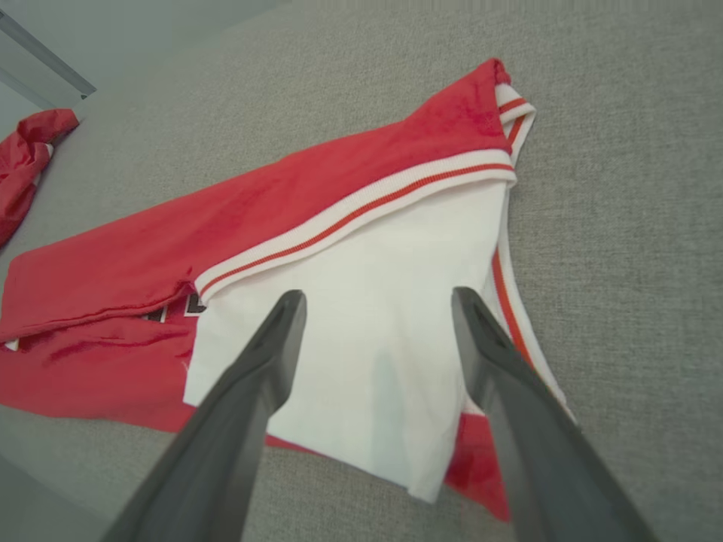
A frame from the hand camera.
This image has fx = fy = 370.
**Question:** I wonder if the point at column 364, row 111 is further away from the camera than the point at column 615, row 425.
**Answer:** yep

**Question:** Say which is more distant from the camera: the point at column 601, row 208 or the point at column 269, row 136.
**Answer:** point at column 269, row 136

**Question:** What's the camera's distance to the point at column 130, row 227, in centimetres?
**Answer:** 26.3

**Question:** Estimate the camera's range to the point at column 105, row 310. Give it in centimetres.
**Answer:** 22.6

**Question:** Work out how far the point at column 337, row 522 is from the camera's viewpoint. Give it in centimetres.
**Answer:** 15.1

